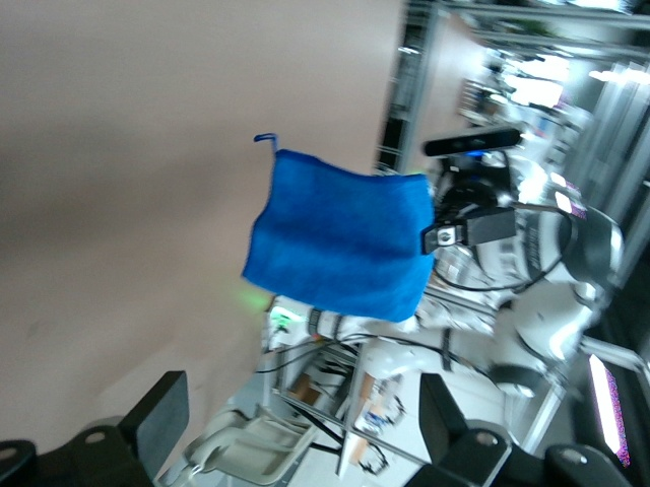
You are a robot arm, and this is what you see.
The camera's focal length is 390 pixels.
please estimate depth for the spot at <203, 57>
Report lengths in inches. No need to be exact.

25

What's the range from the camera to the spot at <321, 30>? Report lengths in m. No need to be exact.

0.97

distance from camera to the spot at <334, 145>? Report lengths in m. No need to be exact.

1.26

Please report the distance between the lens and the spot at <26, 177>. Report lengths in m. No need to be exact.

0.45

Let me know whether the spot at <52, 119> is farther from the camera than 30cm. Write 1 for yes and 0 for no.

1

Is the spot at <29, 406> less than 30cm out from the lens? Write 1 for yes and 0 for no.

0

